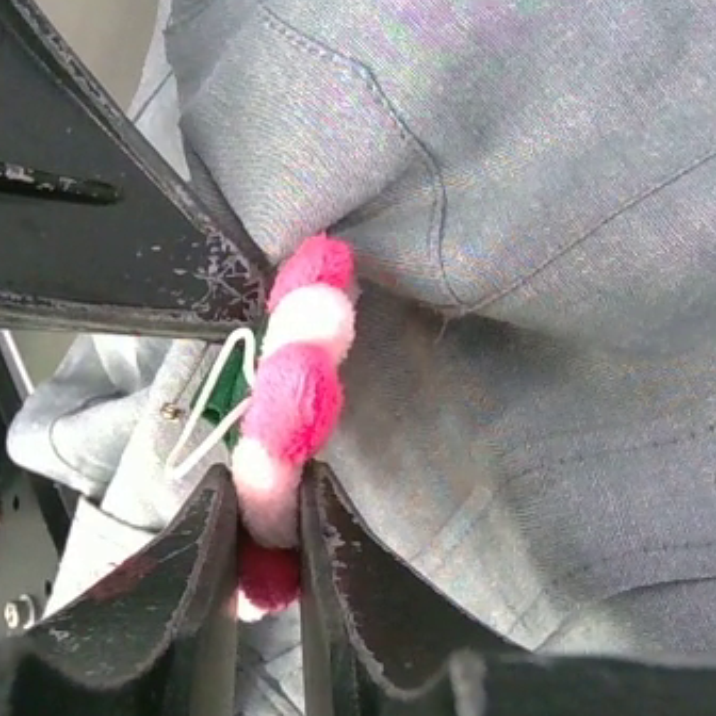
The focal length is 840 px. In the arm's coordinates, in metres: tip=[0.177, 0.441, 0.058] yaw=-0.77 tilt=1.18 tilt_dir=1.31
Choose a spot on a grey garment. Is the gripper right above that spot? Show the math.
Grey garment: pixel (623, 109)
Where the gripper would land: (412, 469)
Error right in the picture ~ 0.047 m
Error up in the picture ~ 0.064 m
Picture right, in the arm's axes = (cos(yaw), sin(yaw)) = (cos(-0.77), sin(-0.77)) = (0.718, -0.696)
Picture up, in the arm's axes = (-sin(yaw), cos(yaw)) = (0.696, 0.718)
Move = error right * picture right + error up * picture up = 0.047 * (0.718, -0.696) + 0.064 * (0.696, 0.718) = (0.078, 0.013) m
Target = tip + move = (0.177, 0.441) + (0.078, 0.013) = (0.255, 0.454) m
Distance to move = sqrt(0.078**2 + 0.013**2) = 0.079 m
Lined up (within 0.02 m)? 0.079 >= 0.02, so no
